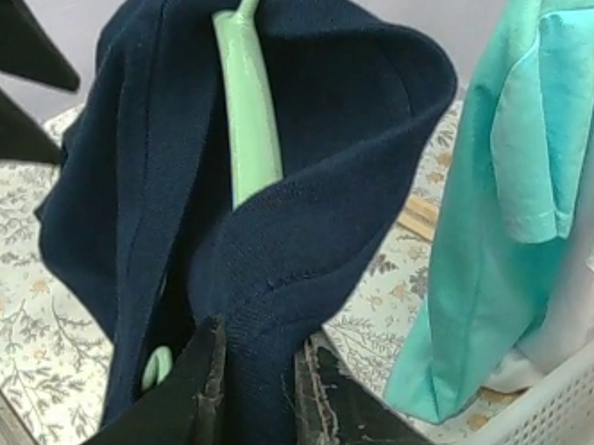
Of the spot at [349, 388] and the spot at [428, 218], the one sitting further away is the spot at [428, 218].
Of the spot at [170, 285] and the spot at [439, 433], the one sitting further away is the spot at [170, 285].
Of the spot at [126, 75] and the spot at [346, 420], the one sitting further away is the spot at [126, 75].
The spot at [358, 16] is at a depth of 18.7 cm.
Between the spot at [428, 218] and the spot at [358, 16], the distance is 63.1 cm.
